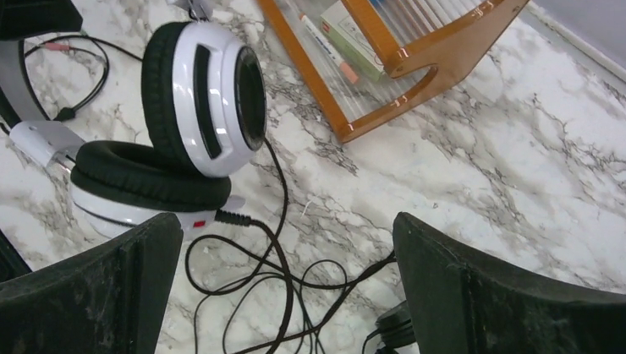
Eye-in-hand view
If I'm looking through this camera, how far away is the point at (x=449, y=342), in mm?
96
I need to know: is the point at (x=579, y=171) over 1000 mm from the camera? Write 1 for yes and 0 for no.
0
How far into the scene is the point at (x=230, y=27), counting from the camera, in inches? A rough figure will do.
20
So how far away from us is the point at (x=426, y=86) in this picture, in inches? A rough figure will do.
17
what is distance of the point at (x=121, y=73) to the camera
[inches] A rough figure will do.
20
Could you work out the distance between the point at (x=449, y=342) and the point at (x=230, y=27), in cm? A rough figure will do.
52
